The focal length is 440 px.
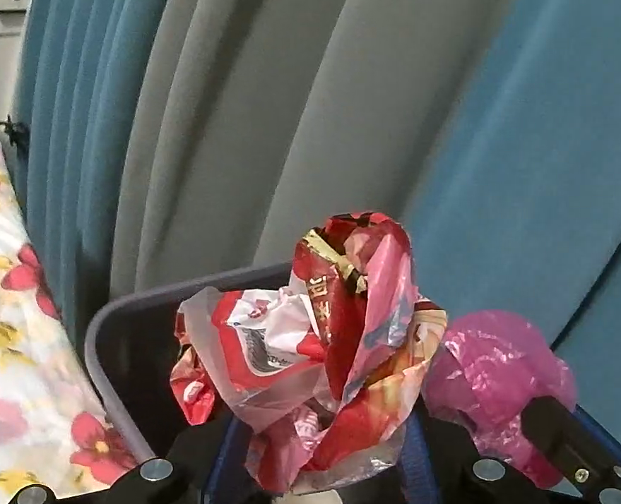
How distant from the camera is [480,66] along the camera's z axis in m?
0.283

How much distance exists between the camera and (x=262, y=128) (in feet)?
1.203

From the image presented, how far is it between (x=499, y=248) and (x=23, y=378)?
12.40 inches

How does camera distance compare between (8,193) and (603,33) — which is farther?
(8,193)

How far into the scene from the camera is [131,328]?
0.229 m

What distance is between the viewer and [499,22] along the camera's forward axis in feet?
0.864

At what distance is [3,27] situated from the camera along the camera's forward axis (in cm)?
82.8

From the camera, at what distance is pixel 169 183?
1.299ft

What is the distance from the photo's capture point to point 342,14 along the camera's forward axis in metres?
0.280

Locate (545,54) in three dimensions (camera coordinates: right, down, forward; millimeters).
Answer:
(152, -134, 232)

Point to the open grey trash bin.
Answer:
(105, 356)

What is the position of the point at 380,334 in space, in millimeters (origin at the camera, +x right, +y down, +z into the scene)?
(16, 19, 97)

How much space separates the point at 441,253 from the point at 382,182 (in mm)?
73

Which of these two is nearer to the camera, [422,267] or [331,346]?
[331,346]

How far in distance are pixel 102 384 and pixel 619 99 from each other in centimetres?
31.8

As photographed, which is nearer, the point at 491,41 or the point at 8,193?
the point at 491,41

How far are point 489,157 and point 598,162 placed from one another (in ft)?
0.273

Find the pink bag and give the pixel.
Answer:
[494,392]

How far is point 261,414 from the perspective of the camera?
0.099m
